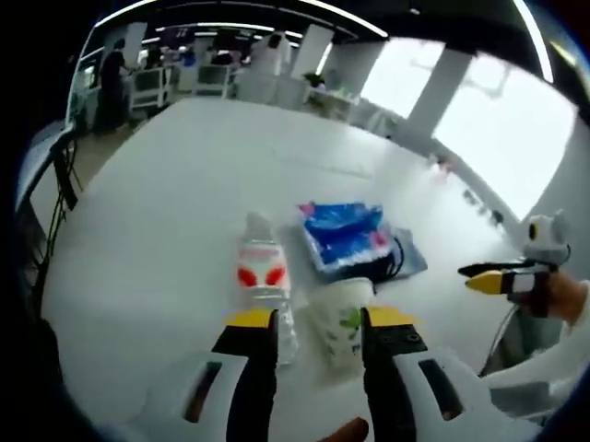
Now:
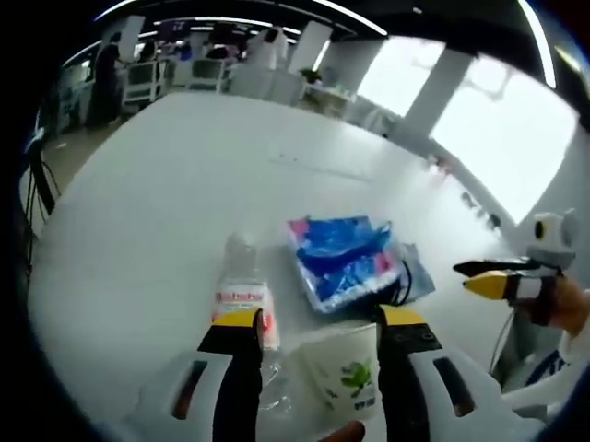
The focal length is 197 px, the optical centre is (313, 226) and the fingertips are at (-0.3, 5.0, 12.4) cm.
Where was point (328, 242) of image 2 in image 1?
[330, 219]
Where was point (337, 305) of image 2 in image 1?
[338, 268]
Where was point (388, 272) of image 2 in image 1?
[382, 247]
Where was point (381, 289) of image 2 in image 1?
[375, 260]
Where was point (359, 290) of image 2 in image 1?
[356, 259]
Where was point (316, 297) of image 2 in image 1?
[320, 260]
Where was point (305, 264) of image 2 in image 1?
[311, 233]
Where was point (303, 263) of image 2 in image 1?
[310, 232]
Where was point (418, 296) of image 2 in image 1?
[411, 273]
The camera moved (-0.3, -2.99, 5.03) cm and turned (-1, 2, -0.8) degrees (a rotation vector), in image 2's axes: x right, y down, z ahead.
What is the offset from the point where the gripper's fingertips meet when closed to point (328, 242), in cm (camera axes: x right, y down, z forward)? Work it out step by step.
Same point in image 1: (330, 219)
Lens distortion: small
Corrected for the turn = (330, 219) rotated by (1, -2, 0.8) degrees = (323, 216)
Parallax in y = 216 - 242 = -26 px
Pixels from centre = 216 - 226 = -10 px
Depth = (focal length * move down - pixels from centre * move ahead) / parallax = (197 * (-2.99) - (-10) * 5.03) / (-26) = (-589.03 - (-50.3)) / (-26) = -538.73 / (-26) = 20.7 cm
Right of the camera = (x - centre x) * depth / focal length = (328 - 313) * 20.7 / 197 = 1.6 cm
Down from the camera = (y - centre y) * depth / focal length = (242 - 226) * 20.7 / 197 = 1.7 cm
Offset = (right, down, depth) - fingertips = (1.6, 1.7, 20.7) - (-0.3, 5.0, 12.4) = (1.9, -3.3, 8.3) cm
If I closed now, would that point be between the fingertips? no
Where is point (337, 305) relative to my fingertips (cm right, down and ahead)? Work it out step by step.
Same point in image 1: (338, 268)
Lens distortion: too large to triangulate
Depth ~ 17.6 cm
Right of the camera ~ 2.3 cm
Down from the camera ~ 7.5 cm
Offset = (right, down, depth) - fingertips = (2.3, 7.5, 17.6) - (-0.3, 5.0, 12.4) = (2.6, 2.5, 5.2) cm
If I closed now, would that point be between the fingertips? no
